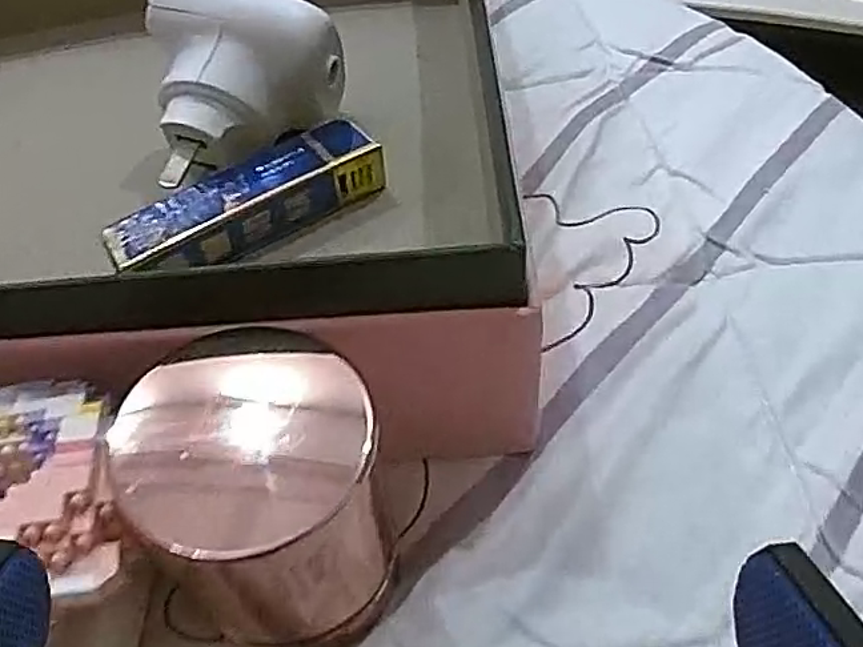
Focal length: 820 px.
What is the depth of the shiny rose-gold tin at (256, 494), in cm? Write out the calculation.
True size ≈ 4.2 cm
Endpoints: (113, 510), (375, 482)
Size in pixels = √((375 − 113)² + (510 − 482)²) = 263 px
Distance = focal length × true size / size in pixels = 820 × 4.2 / 263 = 13.1 cm
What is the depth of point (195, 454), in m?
0.127
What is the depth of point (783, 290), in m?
0.194
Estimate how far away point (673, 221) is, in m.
0.215
